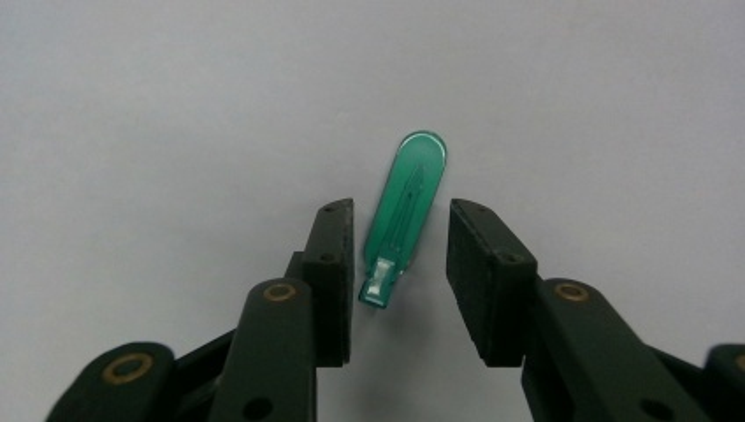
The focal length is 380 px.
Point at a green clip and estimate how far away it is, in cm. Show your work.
Pixel: (417, 167)
Endpoints: (370, 302), (430, 132)
Apparent span = sqrt((430 - 370)**2 + (302 - 132)**2) = 180 px
True span ~ 5.5 cm
Depth = focal length * true span / apparent span = 380 * 5.5 / 180 = 11.6 cm
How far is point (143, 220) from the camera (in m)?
0.119
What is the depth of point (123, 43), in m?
0.116
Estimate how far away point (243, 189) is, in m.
0.118
